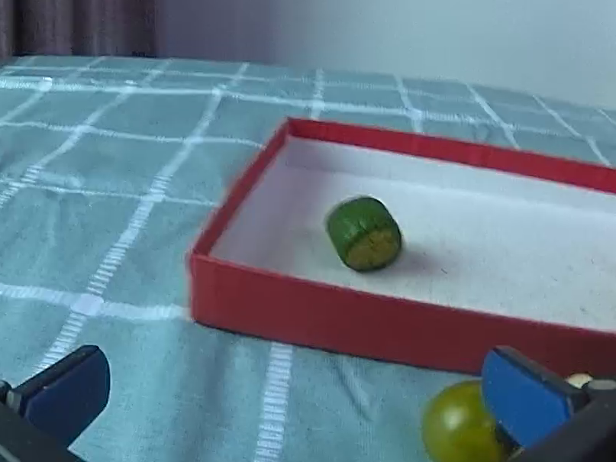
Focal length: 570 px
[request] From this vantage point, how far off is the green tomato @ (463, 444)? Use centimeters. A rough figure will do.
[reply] 16cm
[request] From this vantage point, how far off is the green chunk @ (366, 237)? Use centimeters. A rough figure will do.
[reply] 27cm
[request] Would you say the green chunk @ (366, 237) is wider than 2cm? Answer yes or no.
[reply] yes
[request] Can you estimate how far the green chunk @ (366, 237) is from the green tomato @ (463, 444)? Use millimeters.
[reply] 123mm
